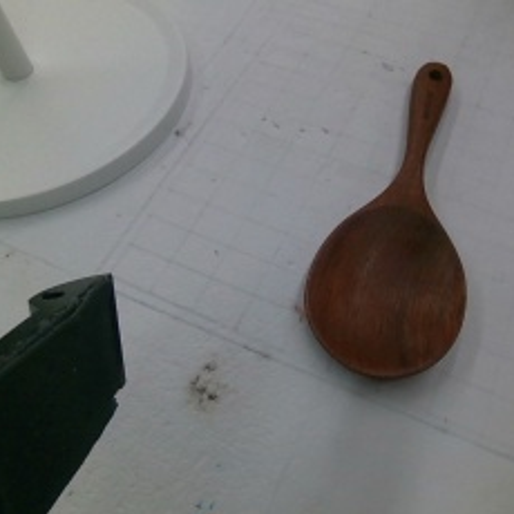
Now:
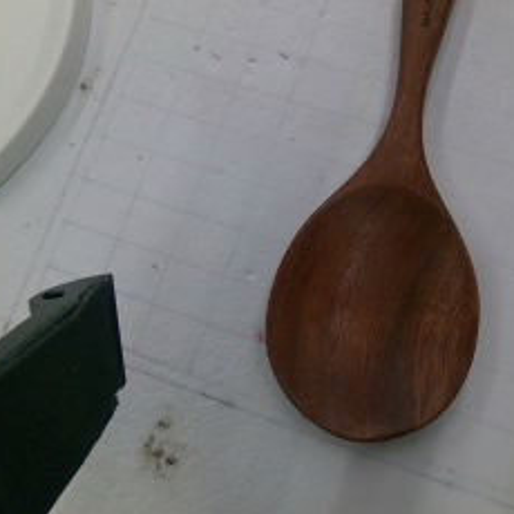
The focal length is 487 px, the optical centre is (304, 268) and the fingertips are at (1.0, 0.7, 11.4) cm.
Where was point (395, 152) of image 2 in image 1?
[405, 186]
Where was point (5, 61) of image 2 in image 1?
[126, 109]
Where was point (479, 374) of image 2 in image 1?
[466, 346]
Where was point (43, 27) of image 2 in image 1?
[158, 93]
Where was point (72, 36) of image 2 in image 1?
[178, 101]
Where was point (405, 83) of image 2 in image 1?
[412, 148]
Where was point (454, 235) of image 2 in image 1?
[447, 242]
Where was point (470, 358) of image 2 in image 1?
[459, 328]
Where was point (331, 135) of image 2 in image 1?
[357, 180]
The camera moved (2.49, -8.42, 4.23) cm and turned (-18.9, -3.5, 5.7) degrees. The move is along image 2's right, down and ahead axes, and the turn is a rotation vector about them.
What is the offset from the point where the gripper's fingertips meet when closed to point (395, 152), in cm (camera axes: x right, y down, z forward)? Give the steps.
Match in image 1: (405, 186)
Lens distortion: small
Without the rotation = (405, 186) rotated by (18.9, 3.5, -5.7) degrees = (433, -12)
Parallax in y = -12 - 152 = -164 px
Pixels from centre = -12 - 268 = -280 px
Depth = (focal length * move down - pixels from centre * move ahead) / parallax = (487 * (-8.42) - (-280) * 4.23) / (-164) = (-4100.54 - (-1184.4)) / (-164) = -2916.14 / (-164) = 17.8 cm
Right of the camera = (x - centre x) * depth / focal length = (395 - 304) * 17.8 / 487 = 3.3 cm
Down from the camera = (y - centre y) * depth / focal length = (152 - 268) * 17.8 / 487 = -4.2 cm
From the fingertips = (right, down, depth) - fingertips = (3.3, -4.2, 17.8) - (1.0, 0.7, 11.4) = (2.3, -4.9, 6.4) cm
Between the fingers? no
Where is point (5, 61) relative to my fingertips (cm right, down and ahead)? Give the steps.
Match in image 1: (126, 109)
Lens distortion: small
Without the rotation = (126, 109) rotated by (18.9, 3.5, -5.7) degrees = (105, -70)
Parallax in y = -70 - 61 = -131 px
Pixels from centre = -70 - 268 = -338 px
Depth = (focal length * move down - pixels from centre * move ahead) / parallax = (487 * (-8.42) - (-338) * 4.23) / (-131) = (-4100.54 - (-1429.74)) / (-131) = -2670.8 / (-131) = 20.4 cm
Right of the camera: about -12.7 cm
Down from the camera: about -8.8 cm
From the fingertips = (right, down, depth) - fingertips = (-12.7, -8.8, 20.4) - (1.0, 0.7, 11.4) = (-13.7, -9.5, 9.0) cm
Between the fingers? no
